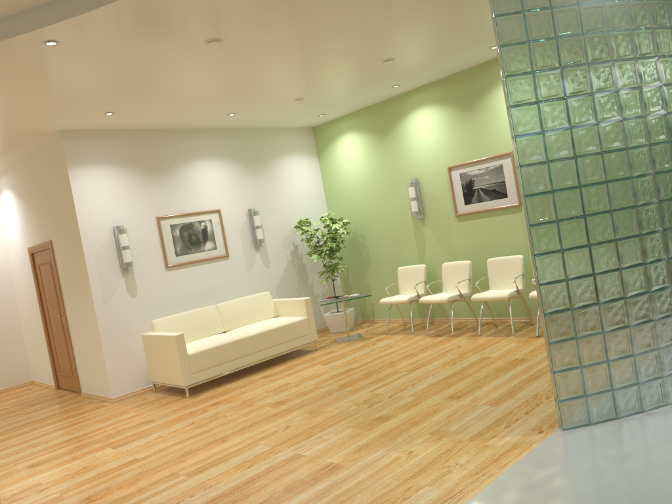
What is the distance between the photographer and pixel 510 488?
3276 millimetres

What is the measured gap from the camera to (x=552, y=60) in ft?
12.7

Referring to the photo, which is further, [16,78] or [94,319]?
[94,319]

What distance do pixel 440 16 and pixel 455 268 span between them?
357 cm

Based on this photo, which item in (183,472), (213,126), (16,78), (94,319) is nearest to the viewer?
(183,472)

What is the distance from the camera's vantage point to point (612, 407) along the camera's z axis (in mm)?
3951

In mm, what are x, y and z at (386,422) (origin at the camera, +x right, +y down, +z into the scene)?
(405, 1375, 4700)

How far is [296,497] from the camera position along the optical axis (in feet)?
11.9

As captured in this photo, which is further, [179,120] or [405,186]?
[405,186]

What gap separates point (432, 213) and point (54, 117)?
4943 millimetres

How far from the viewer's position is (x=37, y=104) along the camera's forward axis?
5.79 meters

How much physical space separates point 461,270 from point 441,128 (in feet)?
6.41

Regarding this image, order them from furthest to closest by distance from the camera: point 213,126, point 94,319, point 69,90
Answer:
1. point 213,126
2. point 94,319
3. point 69,90

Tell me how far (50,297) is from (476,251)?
5.96m

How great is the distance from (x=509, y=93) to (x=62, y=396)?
711 cm

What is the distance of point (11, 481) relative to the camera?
4.88 m

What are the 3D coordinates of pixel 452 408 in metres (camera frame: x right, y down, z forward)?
(0.95, 1.28, 4.75)

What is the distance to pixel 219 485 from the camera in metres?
4.03

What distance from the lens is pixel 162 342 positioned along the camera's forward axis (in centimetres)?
684

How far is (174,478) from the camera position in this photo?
4.32m

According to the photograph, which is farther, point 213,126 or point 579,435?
point 213,126

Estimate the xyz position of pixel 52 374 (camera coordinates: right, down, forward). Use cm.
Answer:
(-421, 182, 864)

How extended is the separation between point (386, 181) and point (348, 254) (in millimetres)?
1487
